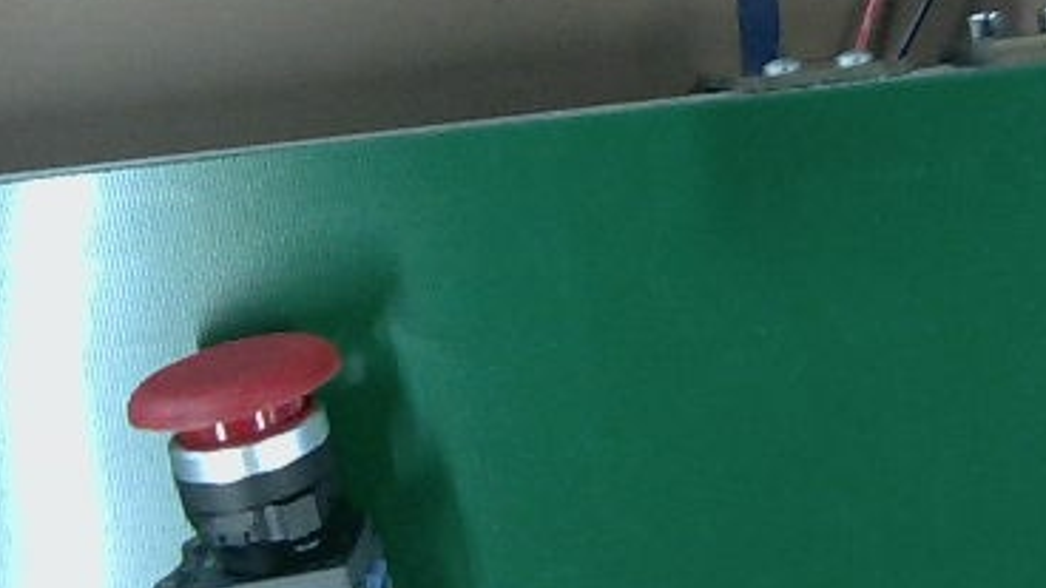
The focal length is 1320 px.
[request] How much length does the red button have, in cm?
[reply] 3.9
